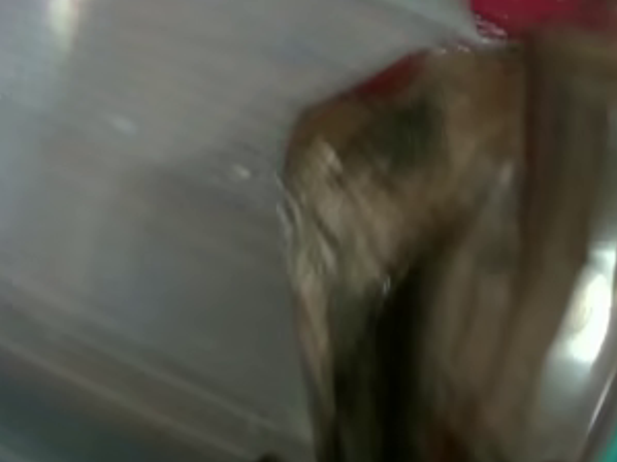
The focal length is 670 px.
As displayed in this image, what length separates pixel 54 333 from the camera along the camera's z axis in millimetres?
273

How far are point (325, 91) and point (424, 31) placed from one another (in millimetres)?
43

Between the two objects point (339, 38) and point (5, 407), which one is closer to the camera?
point (339, 38)

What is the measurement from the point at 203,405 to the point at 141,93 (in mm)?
120

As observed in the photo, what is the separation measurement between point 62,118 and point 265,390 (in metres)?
0.129

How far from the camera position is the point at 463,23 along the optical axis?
0.240 meters

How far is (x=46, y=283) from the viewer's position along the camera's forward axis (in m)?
0.274

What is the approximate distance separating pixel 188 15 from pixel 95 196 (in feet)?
0.253

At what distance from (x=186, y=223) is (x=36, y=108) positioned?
74mm

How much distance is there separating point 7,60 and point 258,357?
0.150 meters

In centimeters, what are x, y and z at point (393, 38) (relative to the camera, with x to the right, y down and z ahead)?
(3.2, -7.1, 24.8)

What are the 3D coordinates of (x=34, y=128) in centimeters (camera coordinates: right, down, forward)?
(-10.3, -3.9, 27.5)

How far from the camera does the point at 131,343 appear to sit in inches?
10.48

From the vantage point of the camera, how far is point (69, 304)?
272 millimetres

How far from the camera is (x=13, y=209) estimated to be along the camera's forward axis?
27.7 centimetres

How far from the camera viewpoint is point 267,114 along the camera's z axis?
0.258 m

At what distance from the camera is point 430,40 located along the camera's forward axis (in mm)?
245

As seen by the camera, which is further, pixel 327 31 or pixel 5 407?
pixel 5 407

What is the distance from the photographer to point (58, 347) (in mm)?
272

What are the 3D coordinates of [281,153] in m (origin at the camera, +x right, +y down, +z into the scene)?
(-0.009, -0.029, 0.256)
